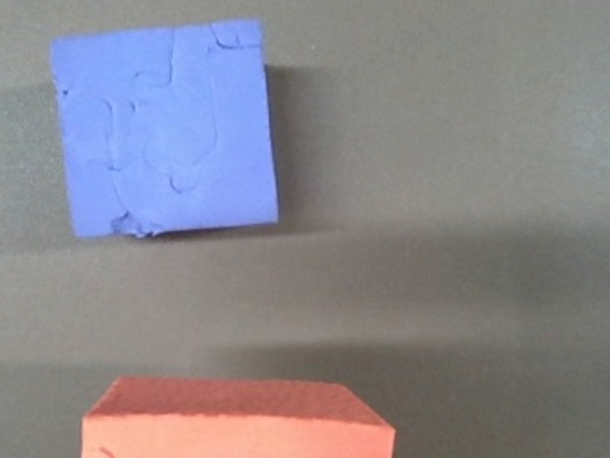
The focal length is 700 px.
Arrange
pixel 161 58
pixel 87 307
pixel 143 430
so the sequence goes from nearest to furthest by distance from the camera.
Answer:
pixel 143 430
pixel 161 58
pixel 87 307

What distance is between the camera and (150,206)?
20.8cm

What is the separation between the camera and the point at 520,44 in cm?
27.4

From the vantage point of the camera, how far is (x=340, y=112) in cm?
27.0

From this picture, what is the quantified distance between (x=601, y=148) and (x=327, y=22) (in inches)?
4.53

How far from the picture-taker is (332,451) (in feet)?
0.424

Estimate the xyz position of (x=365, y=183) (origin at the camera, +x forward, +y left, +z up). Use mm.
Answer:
(272, -23, 17)

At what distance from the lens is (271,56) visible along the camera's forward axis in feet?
0.879

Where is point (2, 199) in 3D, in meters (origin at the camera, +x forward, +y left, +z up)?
(0.263, 0.115, 0.011)

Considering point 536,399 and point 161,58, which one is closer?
point 161,58

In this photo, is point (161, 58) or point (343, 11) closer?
point (161, 58)

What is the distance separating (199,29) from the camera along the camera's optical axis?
0.207m

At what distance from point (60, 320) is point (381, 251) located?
0.418ft

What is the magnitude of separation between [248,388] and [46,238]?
137 millimetres

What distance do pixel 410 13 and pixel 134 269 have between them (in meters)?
0.141

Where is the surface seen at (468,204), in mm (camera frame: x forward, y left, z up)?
(275, -62, 9)

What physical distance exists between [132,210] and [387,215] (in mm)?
105

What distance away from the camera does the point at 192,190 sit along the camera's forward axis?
0.683 ft

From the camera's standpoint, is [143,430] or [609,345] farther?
[609,345]

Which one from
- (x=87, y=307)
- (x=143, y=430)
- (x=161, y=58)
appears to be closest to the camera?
(x=143, y=430)

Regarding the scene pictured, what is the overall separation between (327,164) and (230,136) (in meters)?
0.069

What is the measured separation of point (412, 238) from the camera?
27.3 cm

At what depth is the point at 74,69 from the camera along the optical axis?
204 mm
